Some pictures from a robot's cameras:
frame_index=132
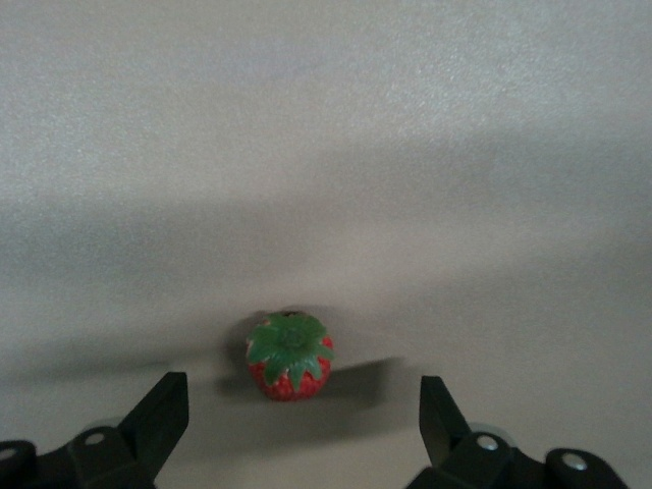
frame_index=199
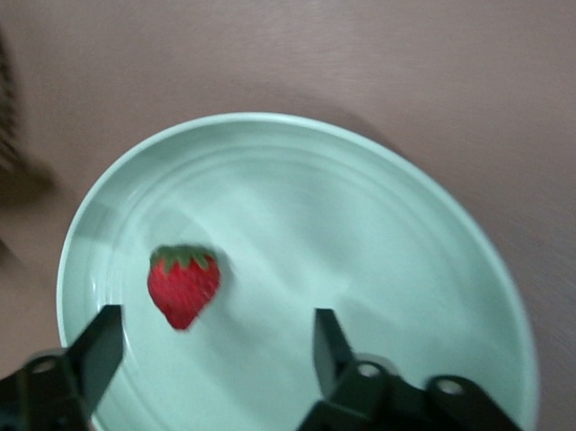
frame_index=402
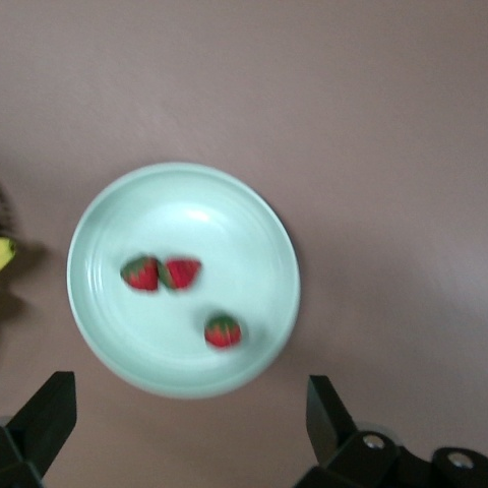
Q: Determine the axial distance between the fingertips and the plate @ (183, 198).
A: about 7.2 inches
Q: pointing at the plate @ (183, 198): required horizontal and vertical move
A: left by 0.7 inches / up by 3.5 inches
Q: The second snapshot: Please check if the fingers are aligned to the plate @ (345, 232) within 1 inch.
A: no
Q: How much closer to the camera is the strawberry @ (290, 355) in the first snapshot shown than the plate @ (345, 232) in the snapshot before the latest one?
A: 1.2 inches
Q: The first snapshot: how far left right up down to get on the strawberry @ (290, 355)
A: left by 0.1 inches / up by 1.1 inches
